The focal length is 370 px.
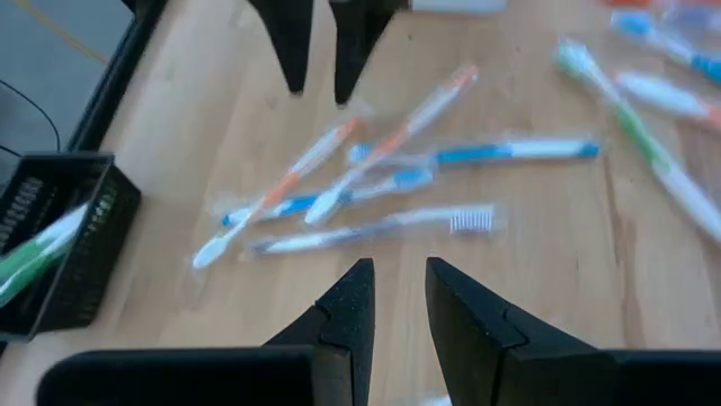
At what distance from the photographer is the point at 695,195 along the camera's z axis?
0.750ft

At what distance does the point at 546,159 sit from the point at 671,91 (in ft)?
0.32

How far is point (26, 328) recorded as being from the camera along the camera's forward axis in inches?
10.83

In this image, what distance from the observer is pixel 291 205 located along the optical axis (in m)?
0.30

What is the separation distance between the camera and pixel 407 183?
28.4 cm

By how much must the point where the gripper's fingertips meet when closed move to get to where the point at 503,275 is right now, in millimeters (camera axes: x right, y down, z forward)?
(83, 27, 135)

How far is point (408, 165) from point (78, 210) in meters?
0.30

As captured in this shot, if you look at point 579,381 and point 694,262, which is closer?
point 579,381

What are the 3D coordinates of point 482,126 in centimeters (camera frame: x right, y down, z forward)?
(9.5, -6.4, 29.1)

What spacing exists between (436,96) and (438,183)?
0.271ft

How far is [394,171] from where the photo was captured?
0.964 ft

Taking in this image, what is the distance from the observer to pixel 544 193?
0.848 ft

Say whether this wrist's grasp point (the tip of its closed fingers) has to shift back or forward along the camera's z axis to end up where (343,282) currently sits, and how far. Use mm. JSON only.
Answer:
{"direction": "back", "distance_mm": 22}

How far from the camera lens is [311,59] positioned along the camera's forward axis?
368 millimetres

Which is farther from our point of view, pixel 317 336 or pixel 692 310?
pixel 692 310

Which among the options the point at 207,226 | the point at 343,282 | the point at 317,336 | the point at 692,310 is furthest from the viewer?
the point at 207,226

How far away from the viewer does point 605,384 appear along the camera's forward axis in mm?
37

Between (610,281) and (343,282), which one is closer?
(343,282)

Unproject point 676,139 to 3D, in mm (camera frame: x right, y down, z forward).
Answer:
(217, -47, 250)

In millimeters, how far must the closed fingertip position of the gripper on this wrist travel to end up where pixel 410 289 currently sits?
153

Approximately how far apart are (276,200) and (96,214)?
14.9cm

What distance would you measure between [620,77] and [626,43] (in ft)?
0.12

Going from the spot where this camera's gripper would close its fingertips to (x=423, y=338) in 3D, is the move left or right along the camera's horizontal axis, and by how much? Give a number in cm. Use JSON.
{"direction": "right", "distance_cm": 2.9}

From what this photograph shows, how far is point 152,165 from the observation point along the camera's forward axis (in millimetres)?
367

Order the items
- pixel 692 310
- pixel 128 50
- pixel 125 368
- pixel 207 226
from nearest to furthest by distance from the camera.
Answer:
pixel 125 368, pixel 692 310, pixel 207 226, pixel 128 50

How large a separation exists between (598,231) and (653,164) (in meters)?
0.06

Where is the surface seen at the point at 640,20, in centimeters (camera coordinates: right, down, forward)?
(21.8, -14.6, 28.4)
